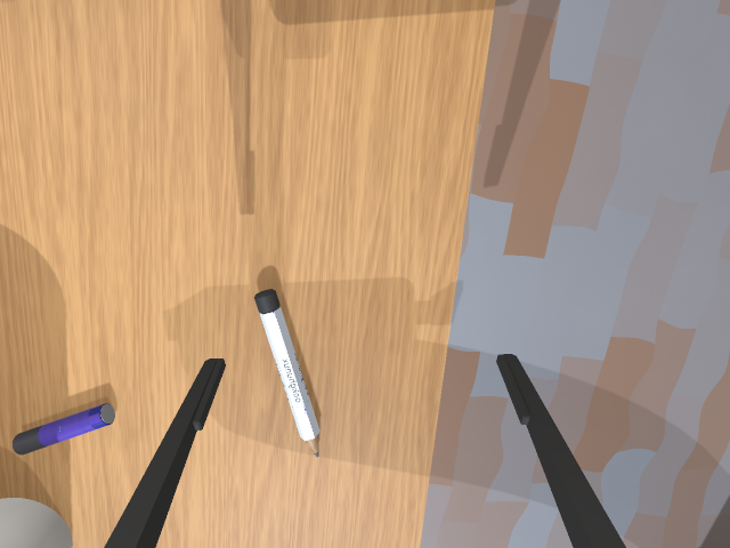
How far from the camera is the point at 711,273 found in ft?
0.689

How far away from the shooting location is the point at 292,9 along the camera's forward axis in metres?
0.166

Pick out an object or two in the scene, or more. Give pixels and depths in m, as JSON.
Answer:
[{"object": "battery", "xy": [64, 428], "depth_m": 0.186}, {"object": "pencil", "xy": [288, 367], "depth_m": 0.189}]

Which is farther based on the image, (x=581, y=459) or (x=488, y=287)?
(x=581, y=459)

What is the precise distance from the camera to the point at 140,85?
0.549 feet

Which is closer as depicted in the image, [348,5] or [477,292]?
[348,5]

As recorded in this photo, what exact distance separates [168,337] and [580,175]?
0.216 metres

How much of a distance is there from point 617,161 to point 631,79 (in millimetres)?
37

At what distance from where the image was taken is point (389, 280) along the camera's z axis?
0.194 m

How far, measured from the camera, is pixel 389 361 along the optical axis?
20.3 cm

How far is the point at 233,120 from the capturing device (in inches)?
6.82

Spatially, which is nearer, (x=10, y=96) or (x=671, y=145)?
(x=10, y=96)

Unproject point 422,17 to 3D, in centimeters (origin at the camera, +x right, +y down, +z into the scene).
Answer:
(2.5, -11.1, 17.1)

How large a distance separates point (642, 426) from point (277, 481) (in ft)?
0.686

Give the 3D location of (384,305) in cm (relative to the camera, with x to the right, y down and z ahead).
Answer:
(1.0, 1.6, 19.7)

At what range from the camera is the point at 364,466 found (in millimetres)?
215

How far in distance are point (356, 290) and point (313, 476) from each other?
0.350 feet

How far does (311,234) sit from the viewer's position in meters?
0.186
